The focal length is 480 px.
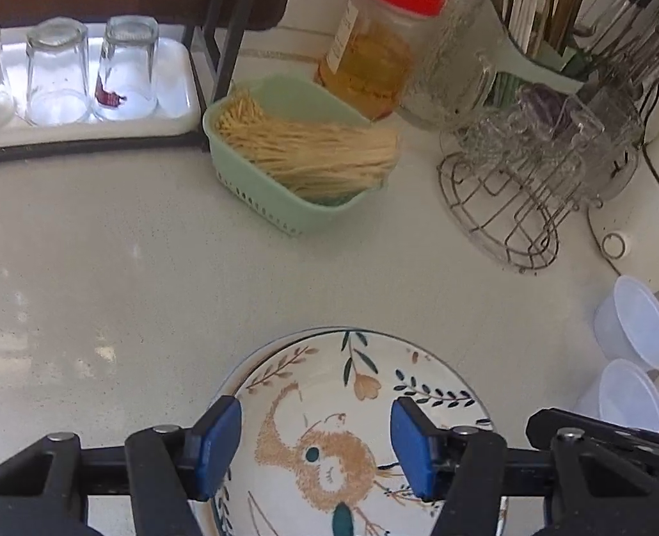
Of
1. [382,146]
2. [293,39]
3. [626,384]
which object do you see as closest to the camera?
[382,146]

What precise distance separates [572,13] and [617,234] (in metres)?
0.280

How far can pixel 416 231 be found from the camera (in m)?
0.450

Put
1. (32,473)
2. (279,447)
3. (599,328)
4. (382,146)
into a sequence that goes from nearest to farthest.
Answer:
(32,473) < (279,447) < (382,146) < (599,328)

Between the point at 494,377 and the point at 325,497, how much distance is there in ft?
0.650

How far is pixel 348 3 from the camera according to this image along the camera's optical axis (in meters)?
0.451

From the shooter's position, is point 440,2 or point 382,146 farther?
point 440,2

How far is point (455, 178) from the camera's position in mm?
522

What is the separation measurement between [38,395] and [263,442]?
14.4cm

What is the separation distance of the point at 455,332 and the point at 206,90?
0.340 m

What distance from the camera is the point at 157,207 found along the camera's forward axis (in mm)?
360

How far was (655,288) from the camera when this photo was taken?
21.80 inches

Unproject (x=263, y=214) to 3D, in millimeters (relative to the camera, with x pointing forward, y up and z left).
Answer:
(376, 43, 51)

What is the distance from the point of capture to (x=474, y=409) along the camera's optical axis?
0.297 meters

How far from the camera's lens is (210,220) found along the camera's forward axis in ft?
1.218

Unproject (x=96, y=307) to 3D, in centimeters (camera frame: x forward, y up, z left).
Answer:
(29.5, -2.5, 15.6)

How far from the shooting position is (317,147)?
36.0cm

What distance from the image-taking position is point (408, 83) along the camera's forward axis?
528 mm

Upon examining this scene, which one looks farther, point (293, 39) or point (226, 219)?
point (293, 39)

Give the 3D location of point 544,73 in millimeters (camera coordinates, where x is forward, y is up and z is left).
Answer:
(504, 237, -259)

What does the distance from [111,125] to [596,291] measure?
0.550 meters

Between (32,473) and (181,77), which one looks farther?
(181,77)

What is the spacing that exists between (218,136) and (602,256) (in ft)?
1.657
